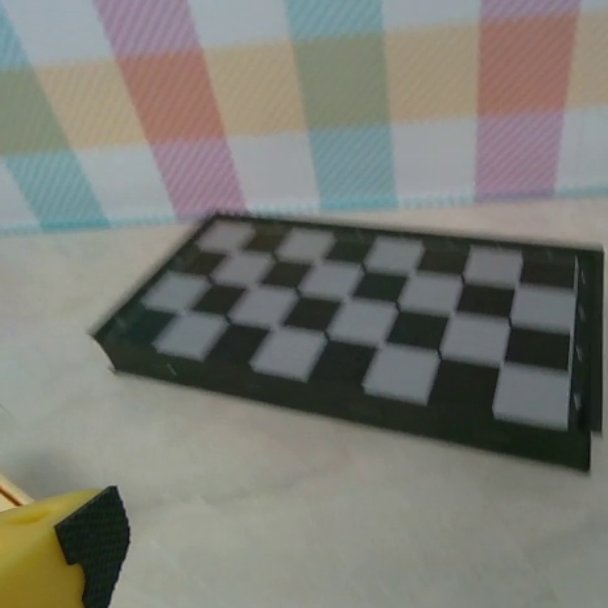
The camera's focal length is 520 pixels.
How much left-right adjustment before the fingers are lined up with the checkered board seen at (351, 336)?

left by 16 millimetres

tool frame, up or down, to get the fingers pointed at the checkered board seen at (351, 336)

down

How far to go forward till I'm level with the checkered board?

247 millimetres

